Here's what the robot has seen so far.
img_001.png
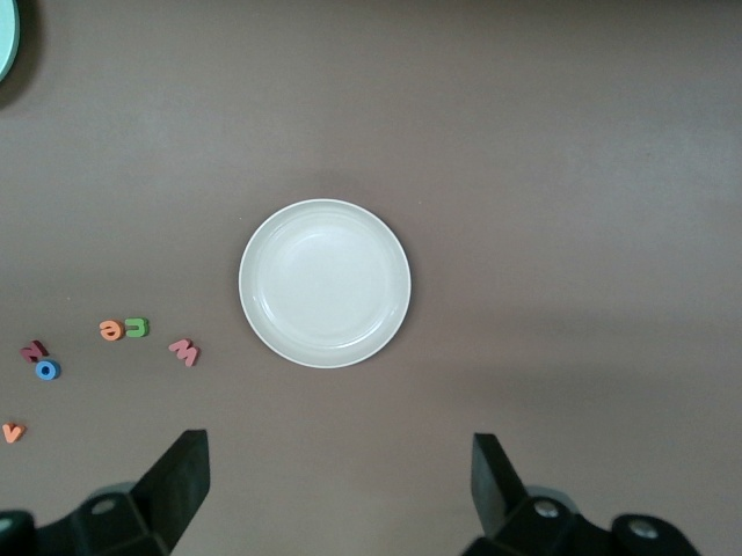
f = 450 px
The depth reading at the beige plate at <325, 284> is 53 centimeters.
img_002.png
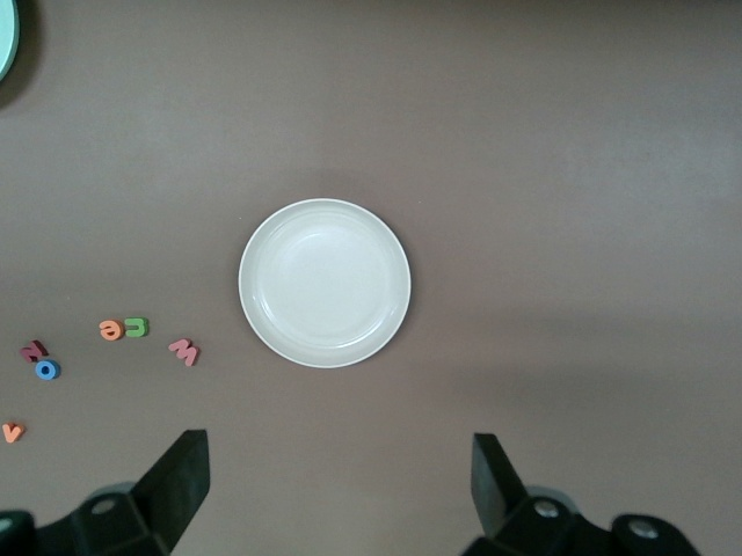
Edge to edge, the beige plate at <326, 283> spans 20 centimeters.
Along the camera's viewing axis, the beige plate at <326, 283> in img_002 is 53 centimeters out.
